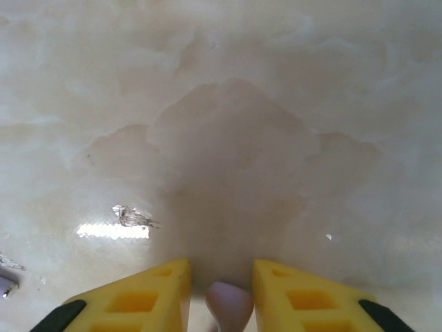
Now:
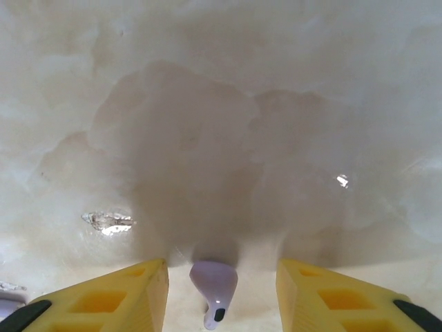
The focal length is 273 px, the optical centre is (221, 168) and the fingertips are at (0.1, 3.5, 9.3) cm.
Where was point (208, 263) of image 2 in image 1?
[226, 285]
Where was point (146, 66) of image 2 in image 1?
[226, 81]
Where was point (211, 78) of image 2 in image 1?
[283, 107]
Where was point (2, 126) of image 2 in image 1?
[68, 100]
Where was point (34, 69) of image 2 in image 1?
[120, 56]
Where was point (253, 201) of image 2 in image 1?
[288, 233]
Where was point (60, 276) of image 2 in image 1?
[67, 264]
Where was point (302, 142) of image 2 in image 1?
[350, 188]
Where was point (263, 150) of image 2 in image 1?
[312, 186]
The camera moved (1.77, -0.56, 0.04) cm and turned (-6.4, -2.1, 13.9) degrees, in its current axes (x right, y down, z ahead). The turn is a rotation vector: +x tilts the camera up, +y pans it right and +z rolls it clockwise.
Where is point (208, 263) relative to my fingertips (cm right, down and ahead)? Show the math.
Match in image 1: (226, 285)
Lens distortion: small
Without the rotation = (226, 285) rotated by (6.4, 2.1, -13.9) degrees = (259, 245)
Shift in x = 259 - 208 = 51 px
Pixels from centre = 259 - 221 = 38 px
Depth = (focal length * move right - pixels from centre * move ahead) / shift = (273 * 1.77 - 38 * 0.04) / 51 = (483.21 - 1.52) / 51 = 481.69 / 51 = 9.4 cm
Right of the camera = (x - centre x) * depth / focal length = (208 - 221) * 9.4 / 273 = -0.4 cm
Down from the camera = (y - centre y) * depth / focal length = (263 - 168) * 9.4 / 273 = 3.3 cm
From the fingertips = (right, down, depth) - fingertips = (-0.4, 3.3, 9.4) - (0.1, 3.5, 9.3) = (-0.5, -0.2, 0.1) cm
Between the fingers? yes
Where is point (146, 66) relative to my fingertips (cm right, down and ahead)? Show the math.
Match in image 1: (226, 81)
Lens distortion: small
Without the rotation = (226, 81) rotated by (6.4, 2.1, -13.9) degrees = (211, 47)
Shift in x = 211 - 146 = 65 px
Pixels from centre = 211 - 221 = -10 px
Depth = (focal length * move right - pixels from centre * move ahead) / shift = (273 * 1.77 - (-10) * 0.04) / 65 = (483.21 - (-0.4)) / 65 = 483.61 / 65 = 7.4 cm
Right of the camera = (x - centre x) * depth / focal length = (146 - 221) * 7.4 / 273 = -2.0 cm
Down from the camera = (y - centre y) * depth / focal length = (66 - 168) * 7.4 / 273 = -2.8 cm
From the fingertips = (right, down, depth) - fingertips = (-2.0, -2.8, 7.4) - (0.1, 3.5, 9.3) = (-2.1, -6.3, -1.9) cm
Between the fingers? no
